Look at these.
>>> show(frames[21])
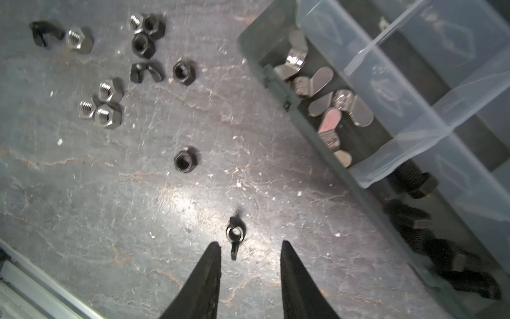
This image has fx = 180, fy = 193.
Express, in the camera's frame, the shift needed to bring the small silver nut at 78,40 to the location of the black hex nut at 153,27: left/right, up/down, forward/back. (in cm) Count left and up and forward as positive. (-9.8, +0.7, -1.2)
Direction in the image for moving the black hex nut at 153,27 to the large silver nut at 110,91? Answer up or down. down
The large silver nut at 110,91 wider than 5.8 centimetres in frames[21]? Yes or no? no
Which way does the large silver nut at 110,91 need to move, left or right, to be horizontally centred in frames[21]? right
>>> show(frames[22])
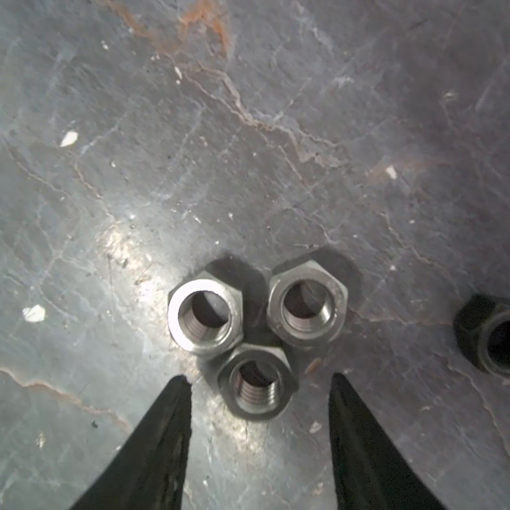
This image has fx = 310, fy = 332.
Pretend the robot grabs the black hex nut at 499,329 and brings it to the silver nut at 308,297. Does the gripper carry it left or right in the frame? left
